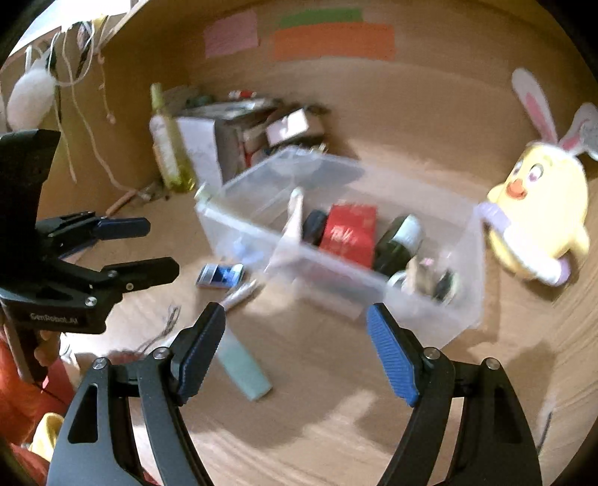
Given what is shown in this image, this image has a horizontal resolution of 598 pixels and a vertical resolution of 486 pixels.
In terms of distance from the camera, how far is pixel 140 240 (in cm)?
30.5

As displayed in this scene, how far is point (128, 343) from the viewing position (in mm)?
183

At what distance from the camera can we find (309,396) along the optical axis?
0.496ft

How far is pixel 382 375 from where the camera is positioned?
157 millimetres

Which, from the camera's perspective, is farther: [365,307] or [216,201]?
[216,201]

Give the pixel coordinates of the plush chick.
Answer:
(538, 209)

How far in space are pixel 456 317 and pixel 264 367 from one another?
0.15 m

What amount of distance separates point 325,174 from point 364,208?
7.1 centimetres

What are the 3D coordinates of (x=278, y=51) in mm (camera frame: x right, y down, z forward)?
(-29, -343, 295)

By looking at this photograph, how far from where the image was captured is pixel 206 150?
323 millimetres

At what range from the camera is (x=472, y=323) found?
0.349 feet

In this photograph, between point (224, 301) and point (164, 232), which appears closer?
point (224, 301)

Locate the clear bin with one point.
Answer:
(430, 318)

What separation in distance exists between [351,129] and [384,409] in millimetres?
384

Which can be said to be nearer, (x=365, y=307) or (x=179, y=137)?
(x=365, y=307)

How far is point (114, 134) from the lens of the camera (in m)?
0.32

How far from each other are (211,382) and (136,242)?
0.853ft

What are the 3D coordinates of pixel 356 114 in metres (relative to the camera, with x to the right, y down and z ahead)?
(0.100, -0.215, 0.320)

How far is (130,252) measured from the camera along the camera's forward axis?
28.6cm
